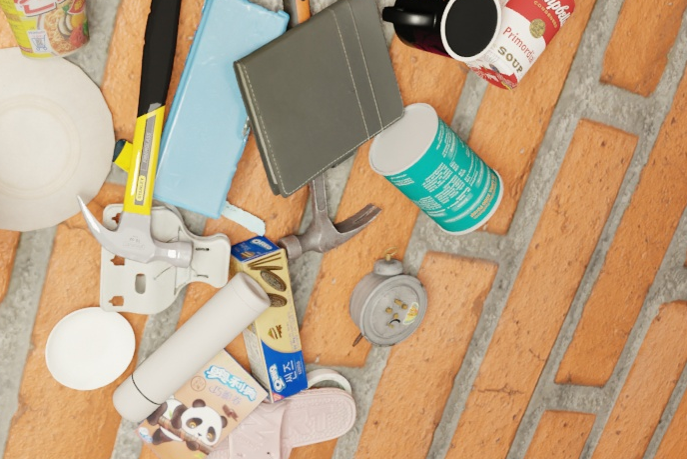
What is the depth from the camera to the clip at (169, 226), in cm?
103.5
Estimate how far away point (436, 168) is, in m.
1.079
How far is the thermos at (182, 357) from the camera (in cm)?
107.1
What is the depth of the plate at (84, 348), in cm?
105.5
